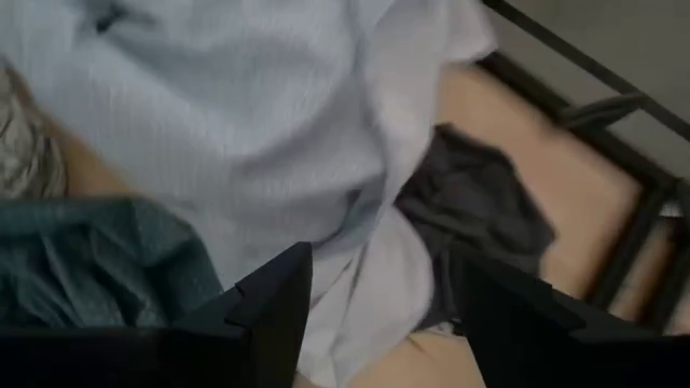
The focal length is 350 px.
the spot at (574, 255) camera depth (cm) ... 38.2
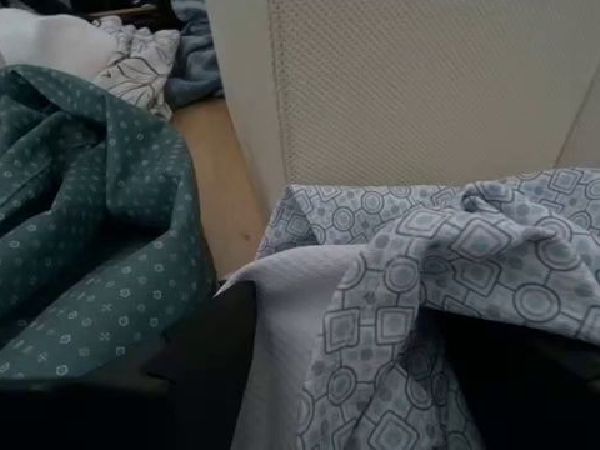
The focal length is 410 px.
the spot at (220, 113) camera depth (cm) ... 41.2
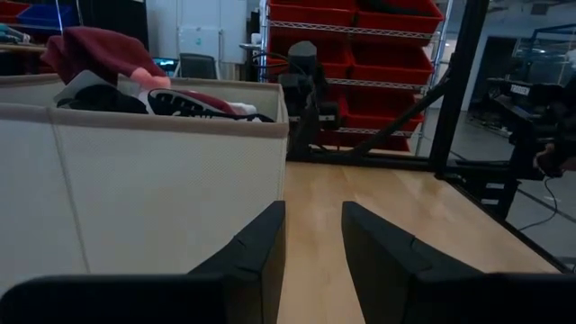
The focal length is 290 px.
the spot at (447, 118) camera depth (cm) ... 71.9
